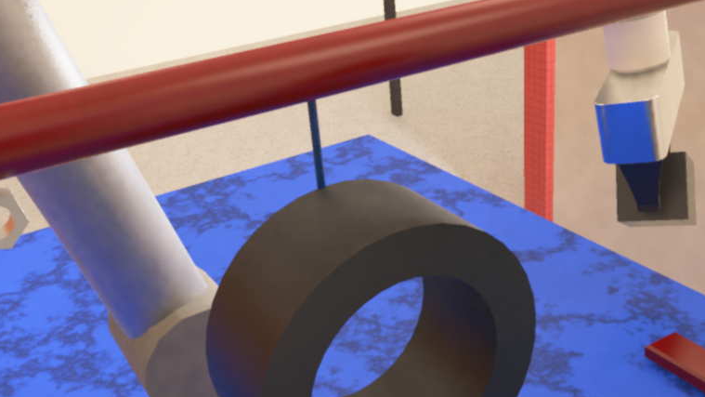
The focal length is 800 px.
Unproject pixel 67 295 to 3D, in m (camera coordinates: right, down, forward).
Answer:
(-0.260, 0.088, 0.729)

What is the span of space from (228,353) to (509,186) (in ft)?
8.35

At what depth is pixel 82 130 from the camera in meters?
0.23

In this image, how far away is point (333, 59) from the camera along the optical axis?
10.42 inches

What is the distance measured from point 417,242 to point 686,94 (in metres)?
0.86

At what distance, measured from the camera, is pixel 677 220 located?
1.949 feet

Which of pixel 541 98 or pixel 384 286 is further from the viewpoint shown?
pixel 541 98

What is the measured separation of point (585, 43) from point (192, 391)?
2.910 ft

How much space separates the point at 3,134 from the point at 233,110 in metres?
0.07

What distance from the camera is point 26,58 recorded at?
0.33 m

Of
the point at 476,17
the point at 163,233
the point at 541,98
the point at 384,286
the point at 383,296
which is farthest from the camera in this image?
the point at 541,98

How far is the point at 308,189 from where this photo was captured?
35.46 inches

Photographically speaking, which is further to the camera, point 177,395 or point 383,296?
point 383,296

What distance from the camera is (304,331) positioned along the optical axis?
24.6cm

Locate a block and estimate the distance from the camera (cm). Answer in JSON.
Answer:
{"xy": [670, 195], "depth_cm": 59.1}

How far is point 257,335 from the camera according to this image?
0.25m

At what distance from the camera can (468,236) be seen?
0.27 meters

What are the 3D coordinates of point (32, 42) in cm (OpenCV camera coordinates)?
(-13.4, -6.5, 33.2)
